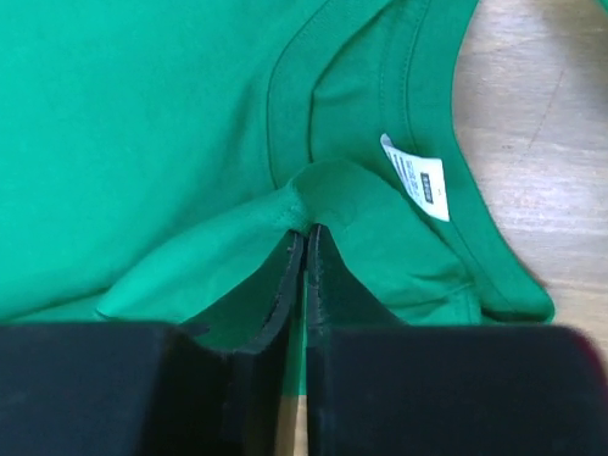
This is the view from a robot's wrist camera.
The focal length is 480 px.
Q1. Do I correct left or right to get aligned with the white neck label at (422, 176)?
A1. right

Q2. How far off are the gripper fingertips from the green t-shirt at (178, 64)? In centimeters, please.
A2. 12.0

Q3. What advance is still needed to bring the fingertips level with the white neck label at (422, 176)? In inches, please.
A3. 1.8

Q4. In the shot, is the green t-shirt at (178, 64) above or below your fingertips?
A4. above

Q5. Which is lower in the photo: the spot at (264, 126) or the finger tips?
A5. the finger tips

